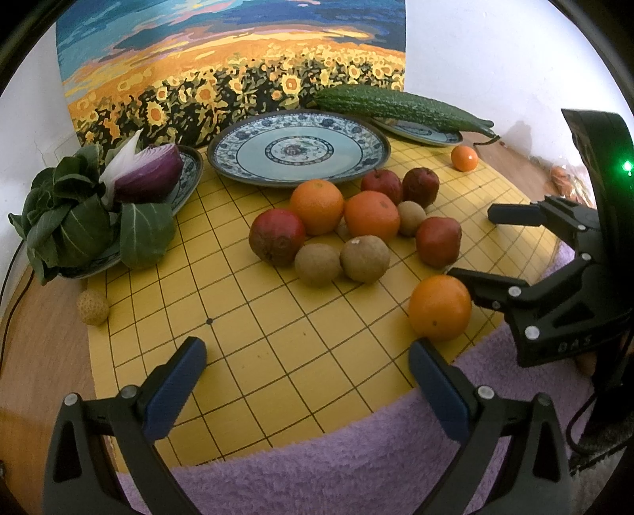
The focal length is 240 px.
> What distance separates the point at (463, 229) from the point at (423, 421)? Use metres.
0.15 metres
> Between the point at (473, 173) and the point at (463, 229), which is at greater depth?
the point at (473, 173)
> I'm trying to figure out if the point at (423, 421) or the point at (380, 340) is closer to the camera. Which?
the point at (423, 421)
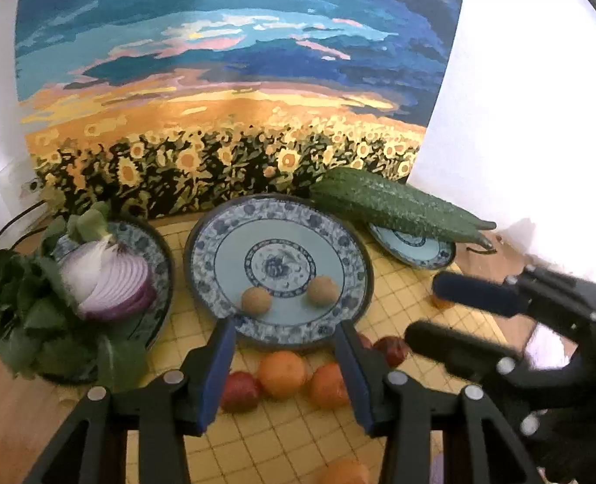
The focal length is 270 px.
> What distance separates the point at (378, 325) from the point at (243, 274)? Use metres.
0.13 metres
> I'm trying to figure out if the point at (469, 328) or the point at (281, 324) is closer to the camera. Which?
the point at (281, 324)
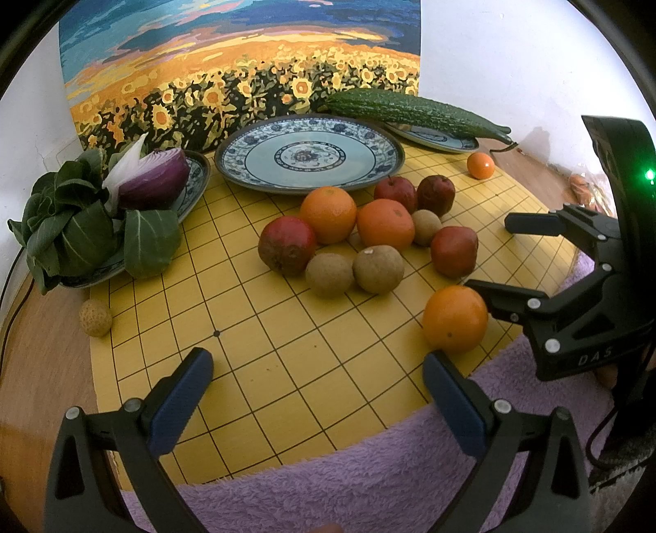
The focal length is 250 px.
> What distance separates the point at (103, 244) from the point at (497, 328)? Use metres.
0.25 metres
> I'm trying to figure out if the point at (497, 328) or the point at (436, 331) is closer to the camera. Which?
the point at (436, 331)
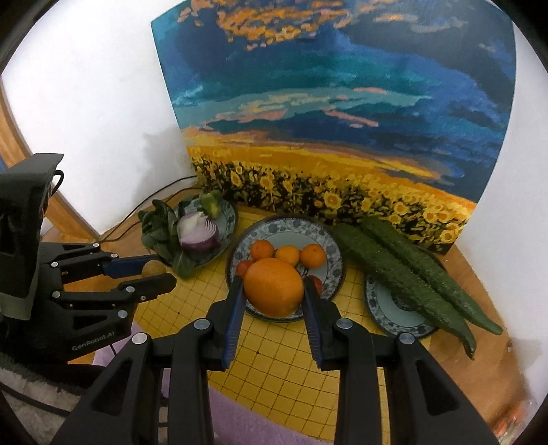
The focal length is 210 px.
> What distance separates the point at (323, 92) from the point at (371, 137)? Use metres.
0.08 metres
> I'm trying to figure out if the point at (371, 137) or the point at (170, 262) is closer to the camera. Which?
the point at (371, 137)
